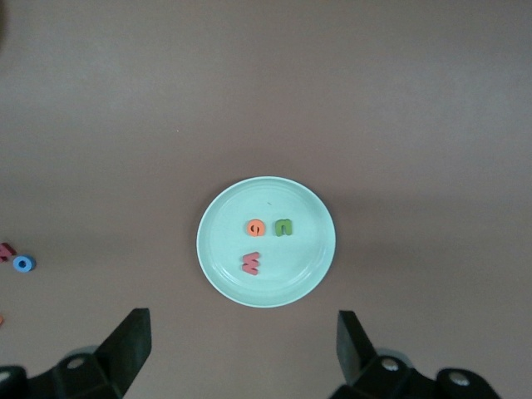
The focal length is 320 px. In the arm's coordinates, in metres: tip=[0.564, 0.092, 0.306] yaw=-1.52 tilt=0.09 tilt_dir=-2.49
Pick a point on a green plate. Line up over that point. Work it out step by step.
Green plate: pixel (283, 278)
Where the gripper would land: (247, 202)
Error right in the image ≈ 0.052 m
Error up in the image ≈ -0.123 m
Image right, in the arm's axes = (cos(yaw), sin(yaw)) = (cos(-1.52), sin(-1.52)) = (0.051, -0.999)
Image up, in the arm's axes = (-sin(yaw), cos(yaw)) = (0.999, 0.051)
Move = error right × image right + error up × image up = 0.052 × (0.051, -0.999) + (-0.123) × (0.999, 0.051) = (-0.120, -0.058) m
New position = tip + move = (0.564, 0.092) + (-0.120, -0.058) = (0.444, 0.034) m
Distance to move = √((-0.120)² + (-0.058)²) = 0.133 m
Lined up to begin with (within 0.02 m)? 0.133 ≥ 0.02, so no
